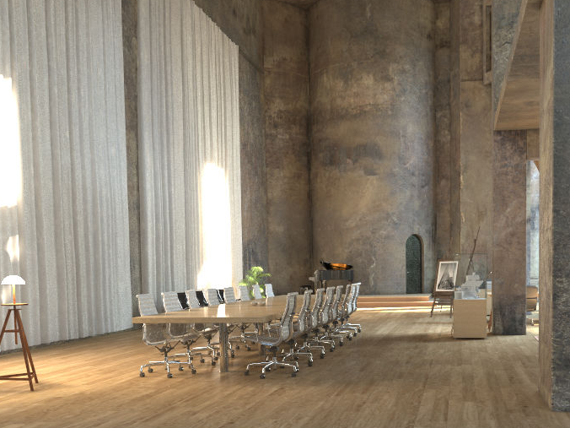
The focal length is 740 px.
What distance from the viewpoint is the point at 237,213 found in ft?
81.1

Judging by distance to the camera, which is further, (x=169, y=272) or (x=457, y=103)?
(x=457, y=103)

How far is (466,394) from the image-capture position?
7.26 meters

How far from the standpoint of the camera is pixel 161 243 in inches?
718

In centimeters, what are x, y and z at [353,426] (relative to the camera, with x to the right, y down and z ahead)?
(56, 173, 588)

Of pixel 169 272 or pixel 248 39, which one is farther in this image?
pixel 248 39

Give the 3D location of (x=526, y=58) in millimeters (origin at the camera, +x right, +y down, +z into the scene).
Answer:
(2988, -1903, 9334)

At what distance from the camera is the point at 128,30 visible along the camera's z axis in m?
17.8

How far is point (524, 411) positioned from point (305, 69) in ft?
83.5

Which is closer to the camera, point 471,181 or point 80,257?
point 80,257

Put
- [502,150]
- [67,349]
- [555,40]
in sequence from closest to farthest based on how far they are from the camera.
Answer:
[555,40]
[67,349]
[502,150]

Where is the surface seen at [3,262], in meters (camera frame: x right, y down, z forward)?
(-4.48, 0.79, 12.22)

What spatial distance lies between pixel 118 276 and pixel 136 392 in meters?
8.34

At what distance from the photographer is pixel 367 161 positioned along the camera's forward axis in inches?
1107

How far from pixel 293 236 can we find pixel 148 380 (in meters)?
20.8

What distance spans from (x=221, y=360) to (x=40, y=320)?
5030 millimetres

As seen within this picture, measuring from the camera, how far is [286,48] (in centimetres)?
2995

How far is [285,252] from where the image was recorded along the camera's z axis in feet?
95.9

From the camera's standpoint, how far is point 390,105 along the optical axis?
2824cm

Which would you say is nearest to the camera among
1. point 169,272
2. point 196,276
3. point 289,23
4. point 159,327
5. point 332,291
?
point 159,327

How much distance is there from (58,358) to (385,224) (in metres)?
18.0

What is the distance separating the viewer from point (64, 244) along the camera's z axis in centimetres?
1406

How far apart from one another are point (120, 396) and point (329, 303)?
4832 millimetres
